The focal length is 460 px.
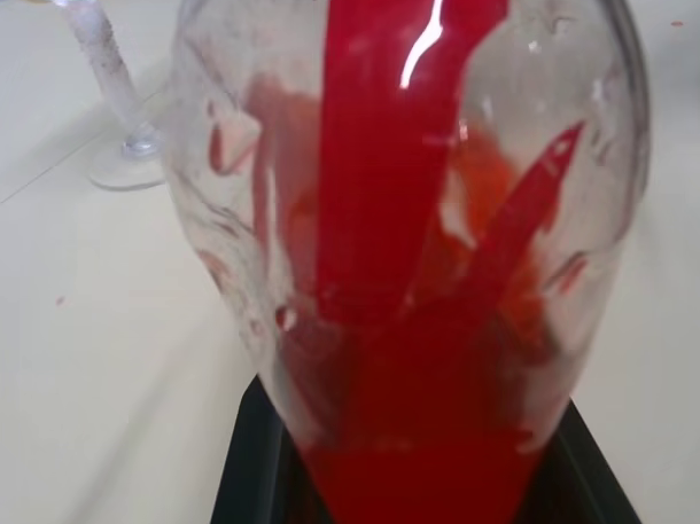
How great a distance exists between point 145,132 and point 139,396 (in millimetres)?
151

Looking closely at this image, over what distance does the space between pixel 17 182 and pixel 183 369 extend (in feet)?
0.580

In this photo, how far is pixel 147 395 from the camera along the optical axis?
15.5 cm

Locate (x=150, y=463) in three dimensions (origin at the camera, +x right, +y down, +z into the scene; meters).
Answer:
(-0.062, 0.063, 0.140)

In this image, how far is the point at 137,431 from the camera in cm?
14.7

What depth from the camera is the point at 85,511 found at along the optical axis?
5.15 inches

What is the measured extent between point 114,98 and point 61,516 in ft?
0.621

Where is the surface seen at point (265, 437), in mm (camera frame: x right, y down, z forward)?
(-12, 25, 64)

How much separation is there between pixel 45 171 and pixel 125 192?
0.208 feet

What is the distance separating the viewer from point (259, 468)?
0.200ft

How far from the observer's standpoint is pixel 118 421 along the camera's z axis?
150 mm

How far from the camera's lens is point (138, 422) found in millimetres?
149

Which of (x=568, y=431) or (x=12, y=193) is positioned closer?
(x=568, y=431)

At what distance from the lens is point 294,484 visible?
60mm

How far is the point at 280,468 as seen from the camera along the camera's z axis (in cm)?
6.1
